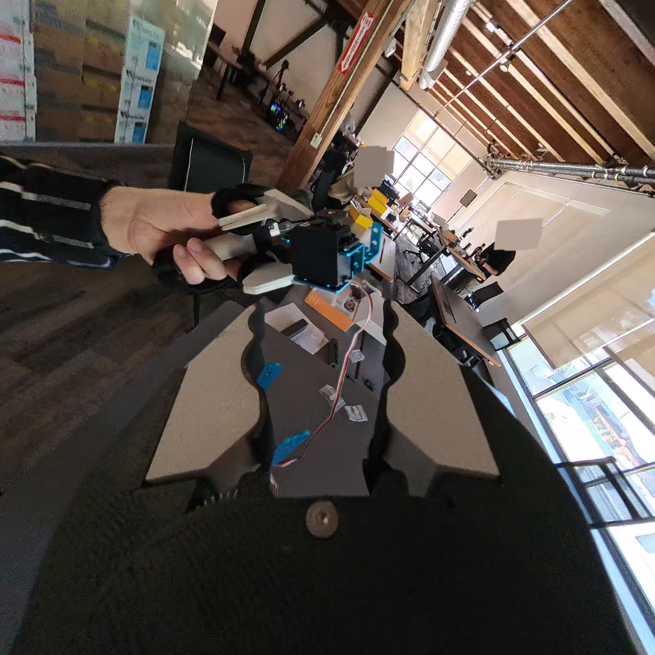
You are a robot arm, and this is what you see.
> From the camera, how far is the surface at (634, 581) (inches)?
89.1 inches
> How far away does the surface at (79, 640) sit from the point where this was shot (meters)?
0.038 meters
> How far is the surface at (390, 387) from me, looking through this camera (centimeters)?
8.3 centimeters
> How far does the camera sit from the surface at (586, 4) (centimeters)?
268.2 centimeters
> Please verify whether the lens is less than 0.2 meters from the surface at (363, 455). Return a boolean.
false
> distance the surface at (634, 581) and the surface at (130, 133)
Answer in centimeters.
608.8 centimeters
